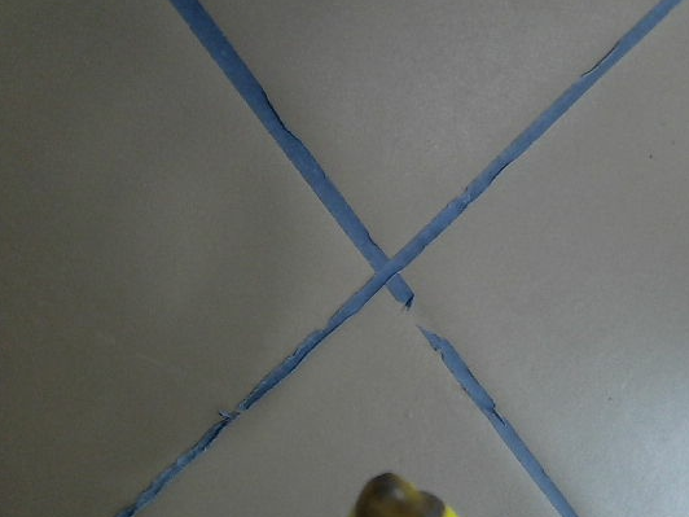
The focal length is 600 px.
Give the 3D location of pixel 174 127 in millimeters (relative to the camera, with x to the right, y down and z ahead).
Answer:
(-73, -56, 264)

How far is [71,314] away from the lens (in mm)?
263

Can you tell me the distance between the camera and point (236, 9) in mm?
263

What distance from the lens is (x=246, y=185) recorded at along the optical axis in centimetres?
28.2

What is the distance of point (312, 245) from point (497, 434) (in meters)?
0.185

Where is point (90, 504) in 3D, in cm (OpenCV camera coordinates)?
(-12.0, 11.7, 28.5)

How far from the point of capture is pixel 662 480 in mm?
469

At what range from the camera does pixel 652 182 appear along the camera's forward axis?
388 millimetres

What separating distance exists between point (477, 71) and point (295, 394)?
195mm

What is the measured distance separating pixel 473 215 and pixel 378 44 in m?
0.106

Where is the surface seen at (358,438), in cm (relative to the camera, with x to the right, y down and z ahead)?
(0.8, 10.2, 33.9)

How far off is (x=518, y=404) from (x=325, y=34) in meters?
0.255

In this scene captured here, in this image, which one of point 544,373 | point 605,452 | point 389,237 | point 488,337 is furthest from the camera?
point 605,452

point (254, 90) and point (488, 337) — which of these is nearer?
point (254, 90)

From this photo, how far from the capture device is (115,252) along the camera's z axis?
0.870 feet

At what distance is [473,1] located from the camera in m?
0.308

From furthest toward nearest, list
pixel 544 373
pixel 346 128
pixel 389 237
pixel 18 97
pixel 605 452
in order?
pixel 605 452
pixel 544 373
pixel 389 237
pixel 346 128
pixel 18 97

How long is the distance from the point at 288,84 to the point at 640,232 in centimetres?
25.8

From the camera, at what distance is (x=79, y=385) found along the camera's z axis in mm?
272

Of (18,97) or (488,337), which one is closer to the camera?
(18,97)

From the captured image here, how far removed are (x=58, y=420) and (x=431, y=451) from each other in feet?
0.684

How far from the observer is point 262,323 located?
0.300 metres

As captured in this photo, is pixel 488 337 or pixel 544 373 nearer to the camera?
pixel 488 337
